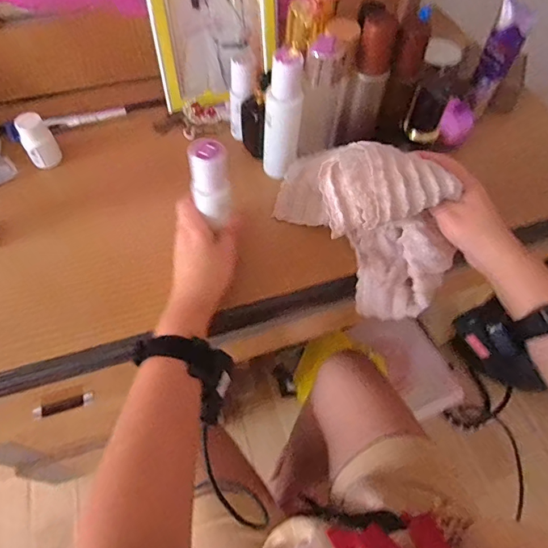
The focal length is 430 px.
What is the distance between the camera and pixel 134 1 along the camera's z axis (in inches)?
19.92

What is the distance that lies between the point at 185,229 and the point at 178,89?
0.874 ft

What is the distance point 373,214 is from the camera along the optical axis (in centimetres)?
39.5

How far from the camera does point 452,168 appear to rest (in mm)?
424

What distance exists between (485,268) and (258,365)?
0.782m

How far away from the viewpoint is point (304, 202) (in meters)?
0.514

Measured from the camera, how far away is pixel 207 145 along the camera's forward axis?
38.4 centimetres

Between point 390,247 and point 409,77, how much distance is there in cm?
19.5

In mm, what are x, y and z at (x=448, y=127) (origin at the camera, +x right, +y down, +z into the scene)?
(234, -198, 574)

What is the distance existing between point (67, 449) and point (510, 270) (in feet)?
2.493

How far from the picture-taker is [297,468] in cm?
80.6

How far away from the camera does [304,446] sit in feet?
2.695

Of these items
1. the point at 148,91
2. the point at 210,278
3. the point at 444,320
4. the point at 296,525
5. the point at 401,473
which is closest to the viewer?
the point at 210,278

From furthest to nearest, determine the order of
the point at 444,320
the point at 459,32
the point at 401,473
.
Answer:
the point at 444,320, the point at 459,32, the point at 401,473

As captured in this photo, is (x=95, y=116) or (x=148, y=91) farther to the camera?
(x=148, y=91)

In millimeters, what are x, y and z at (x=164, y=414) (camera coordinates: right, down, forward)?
(-80, 101, 316)

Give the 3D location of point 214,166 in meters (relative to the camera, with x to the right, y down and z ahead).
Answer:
(-0.056, -0.101, 0.389)

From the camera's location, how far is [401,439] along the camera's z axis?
23.94 inches

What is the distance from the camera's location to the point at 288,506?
0.767 meters

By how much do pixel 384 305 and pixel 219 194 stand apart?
0.669 ft

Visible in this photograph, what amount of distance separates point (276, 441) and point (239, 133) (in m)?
0.783

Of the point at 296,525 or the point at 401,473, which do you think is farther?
the point at 401,473

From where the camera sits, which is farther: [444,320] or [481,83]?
[444,320]
